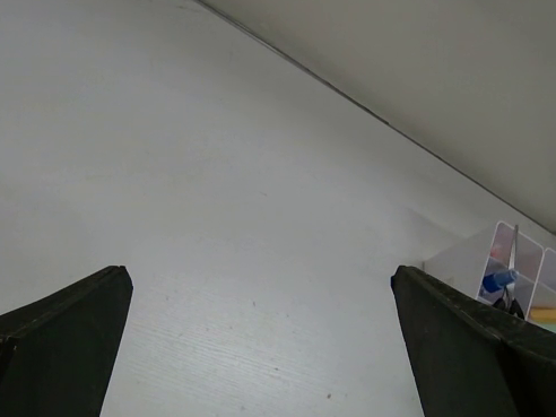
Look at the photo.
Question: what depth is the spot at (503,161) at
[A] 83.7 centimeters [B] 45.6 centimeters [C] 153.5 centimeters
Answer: [A] 83.7 centimeters

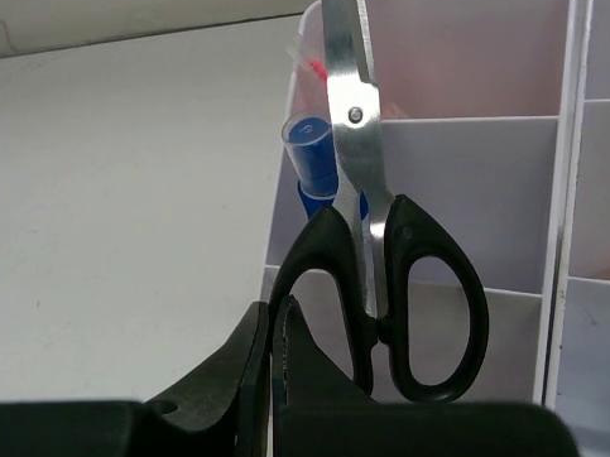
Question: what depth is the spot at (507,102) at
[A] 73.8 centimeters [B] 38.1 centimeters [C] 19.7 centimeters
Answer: [C] 19.7 centimeters

